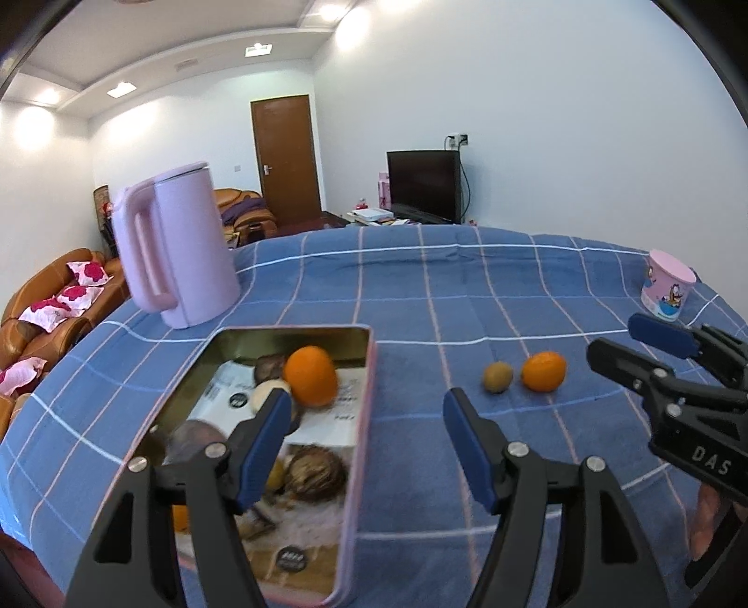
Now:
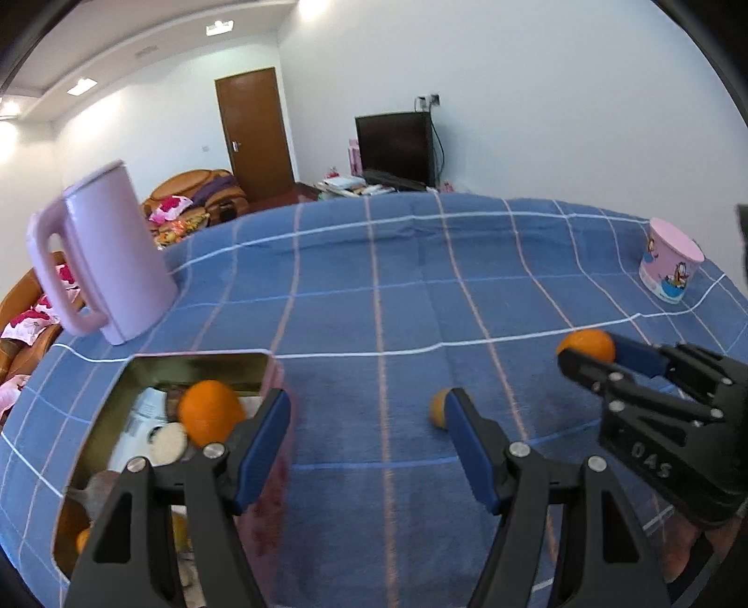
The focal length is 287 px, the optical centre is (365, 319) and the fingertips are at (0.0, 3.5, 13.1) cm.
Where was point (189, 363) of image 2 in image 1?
[276, 340]
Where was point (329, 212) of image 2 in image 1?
[389, 235]
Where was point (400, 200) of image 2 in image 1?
[446, 230]
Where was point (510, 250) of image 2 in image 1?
[534, 275]
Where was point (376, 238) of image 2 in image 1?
[427, 260]
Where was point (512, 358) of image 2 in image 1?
[538, 351]
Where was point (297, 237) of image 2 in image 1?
[361, 253]
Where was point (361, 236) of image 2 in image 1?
[415, 257]
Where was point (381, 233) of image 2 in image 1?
[431, 256]
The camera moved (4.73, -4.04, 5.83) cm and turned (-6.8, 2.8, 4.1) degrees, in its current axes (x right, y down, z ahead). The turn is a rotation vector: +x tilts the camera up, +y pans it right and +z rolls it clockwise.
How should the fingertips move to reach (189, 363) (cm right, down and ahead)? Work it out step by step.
Match in image 1: (276, 340)
Lens distortion: too large to triangulate
Depth ~ 17.9 cm
Right of the camera ~ -12.9 cm
Down from the camera ~ 3.2 cm
From the fingertips = (right, down, depth) - fingertips = (-12.9, 3.2, 17.9) - (0.0, 3.5, 13.1) = (-12.9, -0.3, 4.8) cm
Between the fingers? no
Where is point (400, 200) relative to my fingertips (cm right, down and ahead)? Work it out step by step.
Match in image 1: (446, 230)
Lens distortion: too large to triangulate
Depth ~ 32.6 cm
Right of the camera ~ 4.2 cm
Down from the camera ~ -14.6 cm
From the fingertips = (right, down, depth) - fingertips = (4.2, -14.6, 32.6) - (0.0, 3.5, 13.1) = (4.2, -18.1, 19.5) cm
Between the fingers? no
